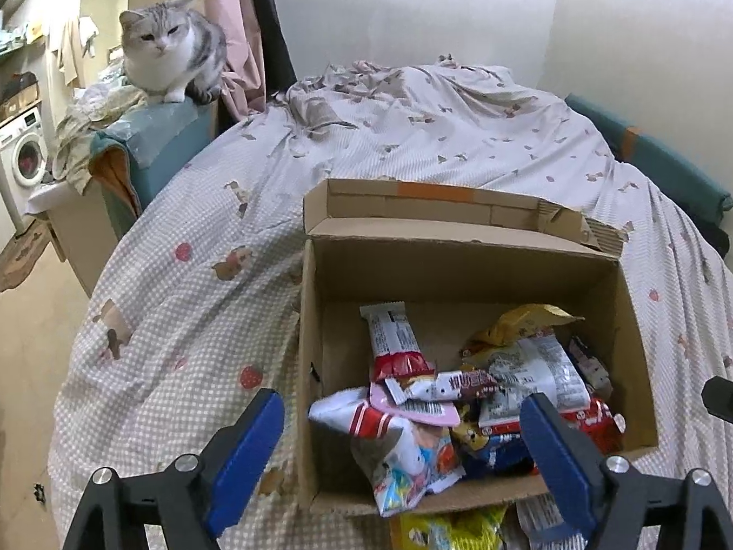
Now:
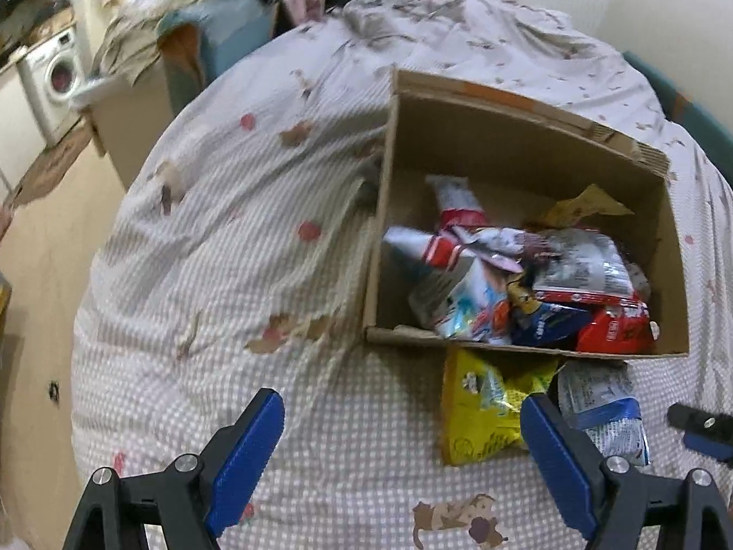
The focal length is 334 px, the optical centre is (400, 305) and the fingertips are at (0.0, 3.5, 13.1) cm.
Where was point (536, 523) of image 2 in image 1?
out of view
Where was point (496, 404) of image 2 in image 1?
out of view
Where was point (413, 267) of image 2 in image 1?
[345, 436]
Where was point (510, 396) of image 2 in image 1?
[457, 545]
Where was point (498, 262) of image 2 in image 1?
[432, 418]
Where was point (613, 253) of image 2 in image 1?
[566, 366]
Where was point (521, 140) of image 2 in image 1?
[453, 259]
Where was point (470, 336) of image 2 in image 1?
[405, 506]
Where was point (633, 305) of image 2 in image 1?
[592, 415]
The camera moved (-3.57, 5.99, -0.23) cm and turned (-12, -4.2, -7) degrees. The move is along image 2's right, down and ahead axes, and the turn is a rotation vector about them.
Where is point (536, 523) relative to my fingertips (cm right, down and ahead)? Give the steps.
Same point in image 1: out of view, so can't triangulate
Depth by eye ~ 20.2 cm
Right of the camera ~ 10.6 cm
Down from the camera ~ 16.9 cm
Offset = (right, down, depth) - fingertips = (10.6, 16.9, 20.2) - (0.0, 3.5, 13.1) = (10.6, 13.4, 7.1) cm
Would closing now pinch that exact spot? no
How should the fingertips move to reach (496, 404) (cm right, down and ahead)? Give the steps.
Same point in image 1: out of view, so can't triangulate
Depth by eye ~ 19.0 cm
Right of the camera ~ 5.9 cm
Down from the camera ~ 6.0 cm
Offset = (right, down, depth) - fingertips = (5.9, 6.0, 19.0) - (0.0, 3.5, 13.1) = (5.9, 2.5, 5.9) cm
Would closing now pinch that exact spot? no
